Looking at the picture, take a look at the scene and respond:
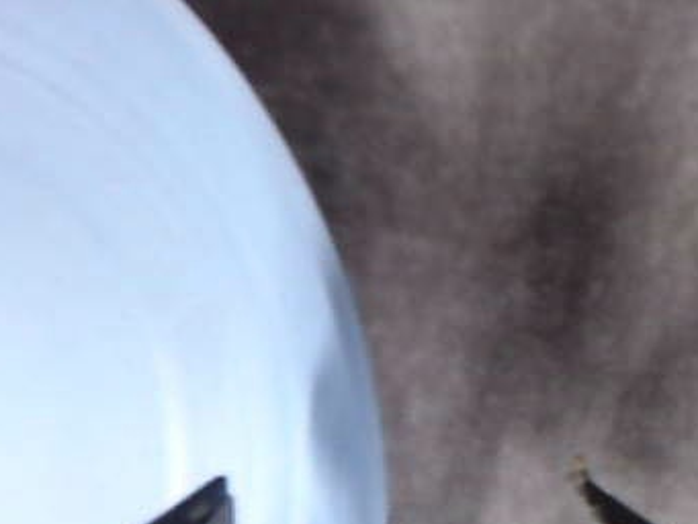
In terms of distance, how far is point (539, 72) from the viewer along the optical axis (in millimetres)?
132

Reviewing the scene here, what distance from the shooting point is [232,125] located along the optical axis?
0.436 ft

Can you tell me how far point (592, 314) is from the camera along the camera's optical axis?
0.434 feet

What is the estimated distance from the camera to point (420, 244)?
0.140 m

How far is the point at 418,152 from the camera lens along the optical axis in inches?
5.45

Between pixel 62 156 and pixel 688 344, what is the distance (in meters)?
0.101

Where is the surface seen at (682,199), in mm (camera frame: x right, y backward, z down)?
(47, -127, -9)

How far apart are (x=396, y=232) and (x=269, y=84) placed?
1.18 inches

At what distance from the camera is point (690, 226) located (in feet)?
0.418

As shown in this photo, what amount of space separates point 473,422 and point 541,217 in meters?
0.033

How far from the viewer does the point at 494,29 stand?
134 mm

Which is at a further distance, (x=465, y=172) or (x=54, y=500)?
(x=54, y=500)

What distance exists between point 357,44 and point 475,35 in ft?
0.059

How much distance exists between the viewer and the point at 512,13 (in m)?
0.133

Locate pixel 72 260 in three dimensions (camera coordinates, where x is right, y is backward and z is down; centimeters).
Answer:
(-4.5, -15.4, 0.0)

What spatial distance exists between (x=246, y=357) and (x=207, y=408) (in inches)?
0.45

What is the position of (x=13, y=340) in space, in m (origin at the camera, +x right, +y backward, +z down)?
(-0.057, -0.159, 0.013)

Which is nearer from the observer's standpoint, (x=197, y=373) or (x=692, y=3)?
(x=692, y=3)

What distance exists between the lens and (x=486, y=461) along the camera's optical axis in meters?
0.139

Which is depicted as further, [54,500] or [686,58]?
[54,500]

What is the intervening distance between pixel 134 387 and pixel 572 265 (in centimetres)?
7.4
